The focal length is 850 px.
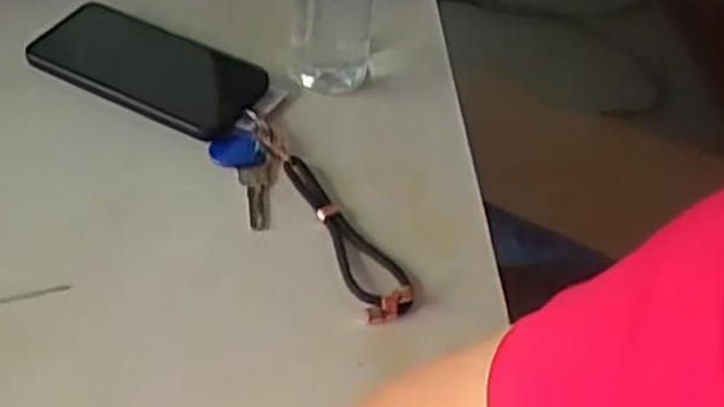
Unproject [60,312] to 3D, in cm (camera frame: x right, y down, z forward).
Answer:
(-16.6, 6.0, 46.7)

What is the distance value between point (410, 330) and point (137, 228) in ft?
0.581

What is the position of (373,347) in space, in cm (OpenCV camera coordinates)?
(0.6, 8.1, 48.0)

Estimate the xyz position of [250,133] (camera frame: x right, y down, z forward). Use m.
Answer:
(-0.076, -0.048, 0.577)

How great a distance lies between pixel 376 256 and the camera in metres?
0.516

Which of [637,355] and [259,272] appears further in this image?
[259,272]

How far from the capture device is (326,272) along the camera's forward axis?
0.515m

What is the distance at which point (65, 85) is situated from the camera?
23.34 inches

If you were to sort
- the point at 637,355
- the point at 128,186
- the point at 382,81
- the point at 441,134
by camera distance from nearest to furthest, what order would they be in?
the point at 637,355, the point at 128,186, the point at 382,81, the point at 441,134

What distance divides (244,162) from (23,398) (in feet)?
0.696

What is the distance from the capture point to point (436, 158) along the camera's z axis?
875 millimetres

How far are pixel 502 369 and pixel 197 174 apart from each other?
29.3cm

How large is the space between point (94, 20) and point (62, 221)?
204mm

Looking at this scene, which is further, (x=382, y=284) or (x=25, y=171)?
(x=25, y=171)

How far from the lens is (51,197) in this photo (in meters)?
0.539

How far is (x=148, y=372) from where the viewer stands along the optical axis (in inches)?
17.44

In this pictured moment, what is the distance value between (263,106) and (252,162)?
0.040 metres

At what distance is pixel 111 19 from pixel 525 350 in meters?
0.444

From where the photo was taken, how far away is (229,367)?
472mm

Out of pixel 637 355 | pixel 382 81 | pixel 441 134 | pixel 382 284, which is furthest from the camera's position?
pixel 441 134

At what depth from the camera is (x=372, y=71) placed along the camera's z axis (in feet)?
2.065

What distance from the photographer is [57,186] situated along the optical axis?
0.548m

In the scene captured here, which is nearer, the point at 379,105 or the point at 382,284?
the point at 382,284
